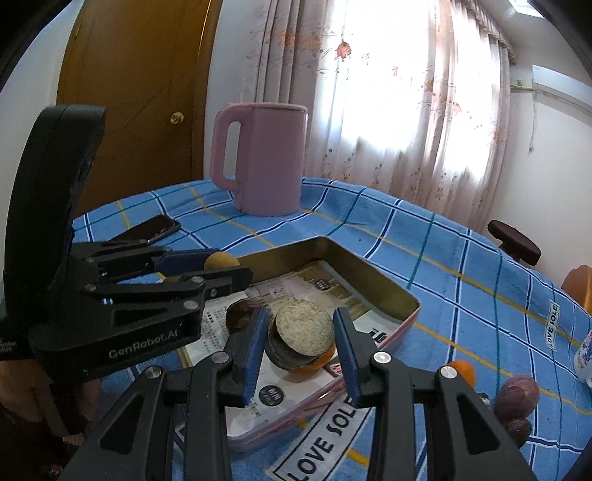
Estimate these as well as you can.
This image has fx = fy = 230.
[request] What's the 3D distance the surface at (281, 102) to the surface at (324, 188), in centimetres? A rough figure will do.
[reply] approx 63 centimetres
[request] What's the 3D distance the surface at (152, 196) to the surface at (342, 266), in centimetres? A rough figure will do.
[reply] approx 39 centimetres
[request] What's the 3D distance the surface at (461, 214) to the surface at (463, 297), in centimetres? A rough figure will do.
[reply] approx 188 centimetres
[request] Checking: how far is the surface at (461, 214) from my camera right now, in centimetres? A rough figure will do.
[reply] I'd say 164 centimetres.
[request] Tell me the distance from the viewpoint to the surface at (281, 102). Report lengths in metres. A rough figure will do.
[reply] That's 0.86 metres.
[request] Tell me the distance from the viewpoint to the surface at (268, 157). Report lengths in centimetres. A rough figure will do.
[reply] 39 centimetres, roughly.
